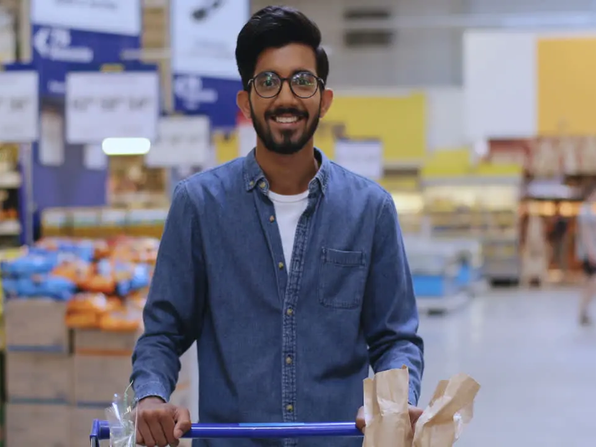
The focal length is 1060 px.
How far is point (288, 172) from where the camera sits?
2200mm

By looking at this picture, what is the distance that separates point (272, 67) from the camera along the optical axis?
2099mm

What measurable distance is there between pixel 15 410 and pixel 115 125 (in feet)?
9.91

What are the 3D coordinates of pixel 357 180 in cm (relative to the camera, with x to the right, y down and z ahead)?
(13, -9, 229)

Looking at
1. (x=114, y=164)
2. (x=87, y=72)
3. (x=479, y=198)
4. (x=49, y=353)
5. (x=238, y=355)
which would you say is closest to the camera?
(x=238, y=355)

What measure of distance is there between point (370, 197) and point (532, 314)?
14.4m

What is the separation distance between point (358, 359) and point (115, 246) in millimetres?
5319

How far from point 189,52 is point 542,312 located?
905 centimetres

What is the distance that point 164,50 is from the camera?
11.5 meters

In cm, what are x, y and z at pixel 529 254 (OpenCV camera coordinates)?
(494, 66, 2285)

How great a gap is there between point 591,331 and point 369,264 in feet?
39.4

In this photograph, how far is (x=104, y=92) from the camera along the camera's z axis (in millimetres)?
8195

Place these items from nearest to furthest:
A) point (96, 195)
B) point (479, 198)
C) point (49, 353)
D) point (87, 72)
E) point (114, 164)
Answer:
point (49, 353) < point (87, 72) < point (96, 195) < point (114, 164) < point (479, 198)

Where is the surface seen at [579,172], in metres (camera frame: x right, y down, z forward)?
(6.59, -1.20, 25.09)

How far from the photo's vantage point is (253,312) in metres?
2.16

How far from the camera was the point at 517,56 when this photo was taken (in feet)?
42.1

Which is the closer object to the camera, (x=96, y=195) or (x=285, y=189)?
(x=285, y=189)

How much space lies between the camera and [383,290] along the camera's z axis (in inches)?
86.9

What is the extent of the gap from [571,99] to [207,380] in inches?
449

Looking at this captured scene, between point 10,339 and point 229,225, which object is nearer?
point 229,225

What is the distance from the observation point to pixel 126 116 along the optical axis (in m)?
8.13

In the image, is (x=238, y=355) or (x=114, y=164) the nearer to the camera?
(x=238, y=355)

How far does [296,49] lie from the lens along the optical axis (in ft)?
6.93
